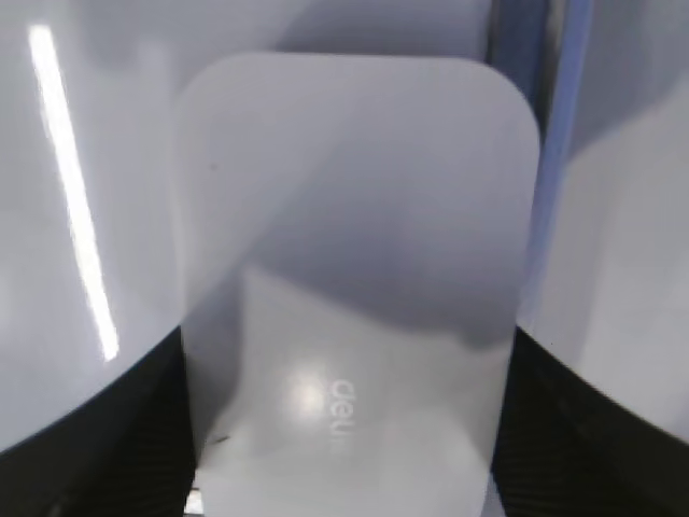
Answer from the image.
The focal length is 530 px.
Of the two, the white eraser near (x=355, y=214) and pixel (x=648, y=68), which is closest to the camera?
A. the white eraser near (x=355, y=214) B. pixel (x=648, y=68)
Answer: A
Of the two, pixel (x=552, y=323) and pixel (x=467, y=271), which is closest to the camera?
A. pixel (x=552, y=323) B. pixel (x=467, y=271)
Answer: B
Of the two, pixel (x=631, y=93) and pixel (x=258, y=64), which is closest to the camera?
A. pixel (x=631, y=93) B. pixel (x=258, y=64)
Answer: B
